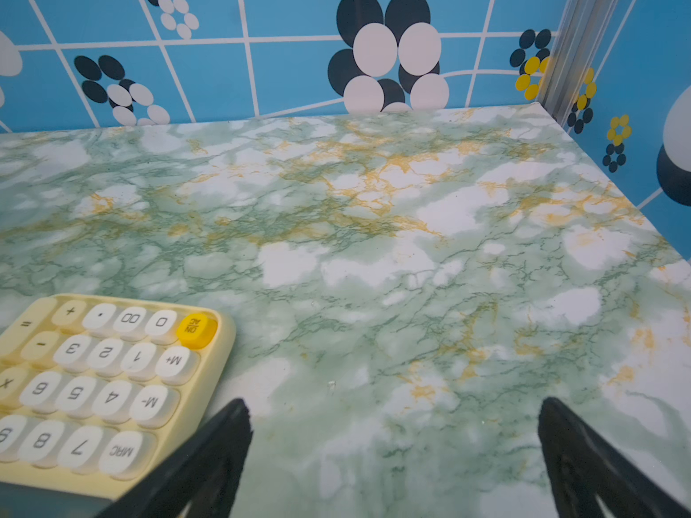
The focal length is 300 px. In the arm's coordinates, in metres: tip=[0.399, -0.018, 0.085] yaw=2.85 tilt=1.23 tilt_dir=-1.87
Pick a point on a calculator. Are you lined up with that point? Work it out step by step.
Calculator: pixel (80, 400)
Spot straight below the gripper: (380, 462)
Gap right in the image ≈ -0.142 m
Gap up in the image ≈ 0.020 m
Image right, in the arm's axes = (cos(yaw), sin(yaw)) = (cos(2.85), sin(2.85)) = (-0.958, 0.287)
Image up, in the arm's axes = (-sin(yaw), cos(yaw)) = (-0.287, -0.958)
Move = gap right * image right + gap up * image up = -0.142 * (-0.958, 0.287) + 0.020 * (-0.287, -0.958) = (0.130, -0.060) m
Target = tip + move = (0.399, -0.018) + (0.130, -0.060) = (0.529, -0.078) m
Distance to move = sqrt(0.130^2 + (-0.060)^2) = 0.143 m
Lined up (within 0.02 m)? 0.143 >= 0.02, so no
